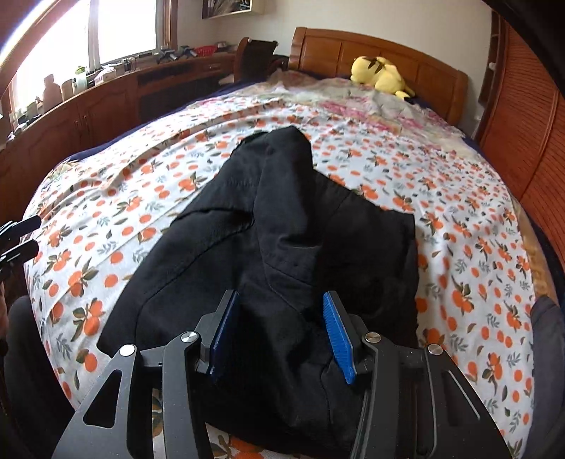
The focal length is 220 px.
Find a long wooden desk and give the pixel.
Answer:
[88,106]

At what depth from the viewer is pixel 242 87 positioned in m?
1.009

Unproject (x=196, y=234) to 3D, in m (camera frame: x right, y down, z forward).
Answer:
(-0.066, -0.006, 0.156)

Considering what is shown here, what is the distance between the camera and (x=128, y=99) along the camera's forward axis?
861 mm

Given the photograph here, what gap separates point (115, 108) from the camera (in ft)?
2.676

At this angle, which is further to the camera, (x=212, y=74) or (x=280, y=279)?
(x=212, y=74)

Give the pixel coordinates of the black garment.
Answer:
(283, 226)

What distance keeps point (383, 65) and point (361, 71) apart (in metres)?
0.169

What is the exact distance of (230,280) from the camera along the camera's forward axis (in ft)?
0.472

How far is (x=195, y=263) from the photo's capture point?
0.476 feet

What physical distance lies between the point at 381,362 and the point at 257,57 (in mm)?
1642

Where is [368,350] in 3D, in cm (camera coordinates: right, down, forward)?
(3.1, 4.1, 7.4)

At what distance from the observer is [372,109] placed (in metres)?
0.912

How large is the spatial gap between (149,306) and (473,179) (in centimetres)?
84.3

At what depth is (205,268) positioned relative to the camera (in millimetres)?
145

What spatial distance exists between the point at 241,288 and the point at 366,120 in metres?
0.874

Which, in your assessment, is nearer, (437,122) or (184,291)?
(184,291)

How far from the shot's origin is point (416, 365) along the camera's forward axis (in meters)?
0.064
